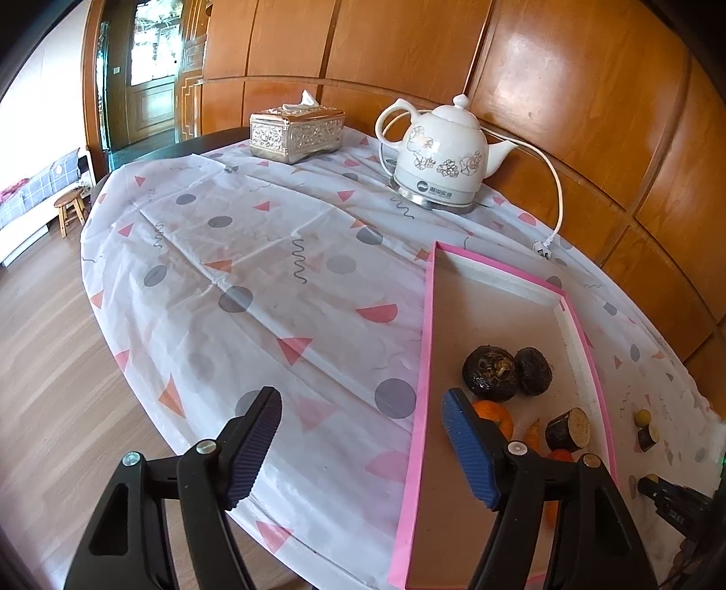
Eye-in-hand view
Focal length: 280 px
the dark fruits near (490,372) → the white kettle near (438,157) length = 320 millimeters
lens-to-white kettle near (438,157) distance = 349 millimeters
the silver tissue box near (297,132)/the dark fruits near (490,372) farther from lens = the silver tissue box
nearest pick (point (306,509), point (140,424)) = point (306,509)
point (413,462) or point (225,366) in front = point (413,462)
real distance point (443,286) to point (306,509) = 231 millimeters
